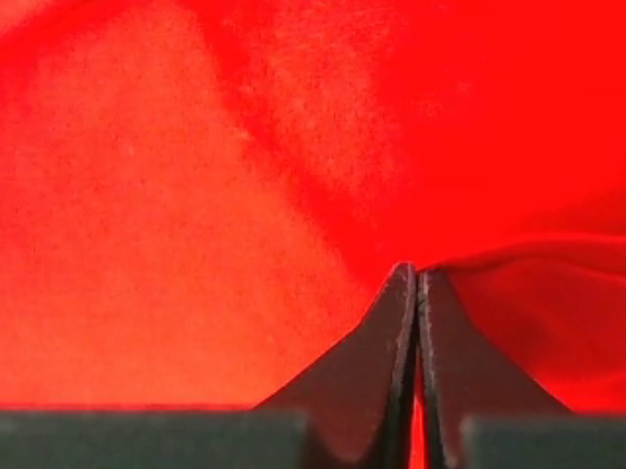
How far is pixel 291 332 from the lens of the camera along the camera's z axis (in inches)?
9.14

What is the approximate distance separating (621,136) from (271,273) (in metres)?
0.110

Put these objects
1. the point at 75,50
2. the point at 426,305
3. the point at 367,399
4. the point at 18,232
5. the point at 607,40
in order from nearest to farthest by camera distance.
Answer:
the point at 367,399 → the point at 426,305 → the point at 607,40 → the point at 75,50 → the point at 18,232

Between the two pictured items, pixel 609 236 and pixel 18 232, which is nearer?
pixel 609 236

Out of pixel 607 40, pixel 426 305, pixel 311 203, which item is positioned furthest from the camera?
pixel 311 203

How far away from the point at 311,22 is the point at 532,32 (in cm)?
6.0

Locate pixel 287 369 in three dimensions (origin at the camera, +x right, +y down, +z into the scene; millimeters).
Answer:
(-7, 40, 237)

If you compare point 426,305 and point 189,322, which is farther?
point 189,322

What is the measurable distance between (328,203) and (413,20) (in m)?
0.055

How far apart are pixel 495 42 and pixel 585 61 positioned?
0.022 meters

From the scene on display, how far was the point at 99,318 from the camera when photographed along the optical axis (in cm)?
27.7

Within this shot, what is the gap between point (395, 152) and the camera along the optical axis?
0.644ft

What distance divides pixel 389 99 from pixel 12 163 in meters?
0.149

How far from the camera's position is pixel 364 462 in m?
0.045

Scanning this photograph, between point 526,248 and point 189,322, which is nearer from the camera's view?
point 526,248

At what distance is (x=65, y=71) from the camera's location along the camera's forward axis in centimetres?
25.2

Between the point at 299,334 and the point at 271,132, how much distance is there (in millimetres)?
60

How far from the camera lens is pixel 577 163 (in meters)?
0.167

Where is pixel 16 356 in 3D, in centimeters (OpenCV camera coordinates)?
(-10.9, 4.5, 30.7)

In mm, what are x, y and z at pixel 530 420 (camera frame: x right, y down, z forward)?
(10, 8, 34)

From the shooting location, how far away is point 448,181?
0.189 metres

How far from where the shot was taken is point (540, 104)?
0.170 metres

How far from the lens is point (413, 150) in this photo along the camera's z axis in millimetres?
193
